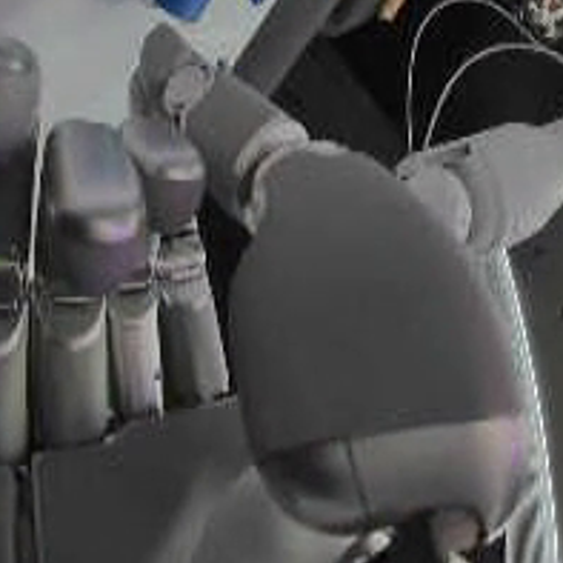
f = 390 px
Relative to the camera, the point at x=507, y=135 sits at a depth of 36.7 centimetres.
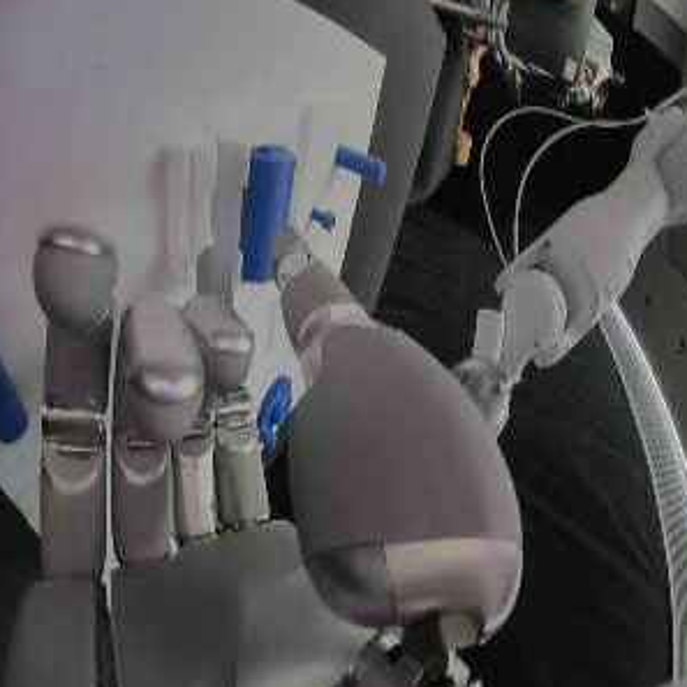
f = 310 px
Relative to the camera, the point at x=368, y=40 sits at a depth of 23.9 centimetres.
